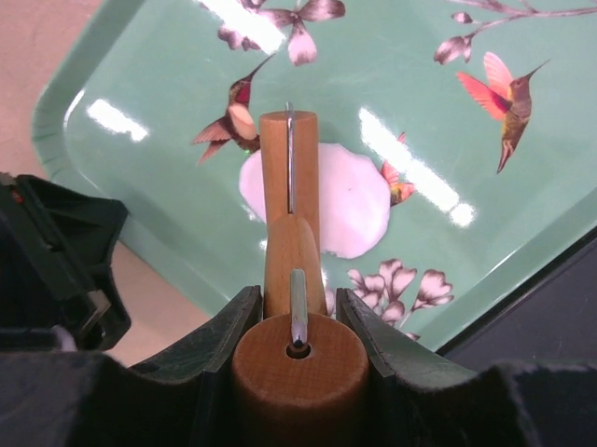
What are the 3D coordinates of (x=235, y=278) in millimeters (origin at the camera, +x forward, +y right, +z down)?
(301, -47, 41)

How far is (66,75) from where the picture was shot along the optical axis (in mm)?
266

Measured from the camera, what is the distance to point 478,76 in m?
0.248

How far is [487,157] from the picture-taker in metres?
0.262

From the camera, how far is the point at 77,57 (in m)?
0.262

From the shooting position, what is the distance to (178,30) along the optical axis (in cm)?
25.5

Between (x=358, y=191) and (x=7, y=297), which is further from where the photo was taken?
(x=358, y=191)

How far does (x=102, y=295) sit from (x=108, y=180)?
0.132 m

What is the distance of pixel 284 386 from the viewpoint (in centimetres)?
8.0

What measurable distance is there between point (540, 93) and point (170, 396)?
0.279 m

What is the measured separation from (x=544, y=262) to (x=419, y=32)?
178mm

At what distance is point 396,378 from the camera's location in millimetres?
69

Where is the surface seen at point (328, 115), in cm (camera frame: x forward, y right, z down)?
(26.3, 2.0, -7.0)

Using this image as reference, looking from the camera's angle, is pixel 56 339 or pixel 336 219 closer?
pixel 56 339

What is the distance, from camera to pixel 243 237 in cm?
29.1

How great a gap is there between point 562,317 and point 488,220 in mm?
99

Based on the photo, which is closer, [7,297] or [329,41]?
[7,297]
